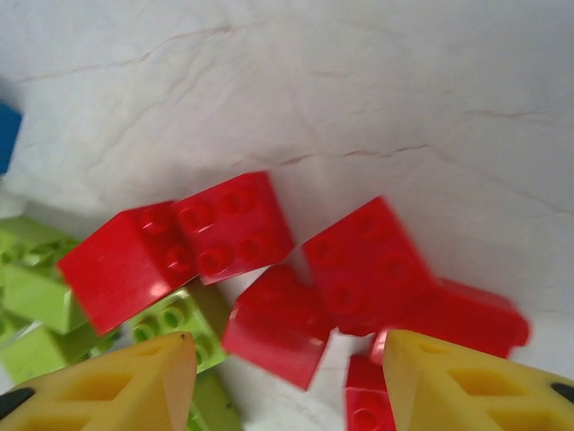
Find: distance between gripper tips and the red lego seen at <234, 226>. Tell me briefly.
1.8 in from the fingertips.
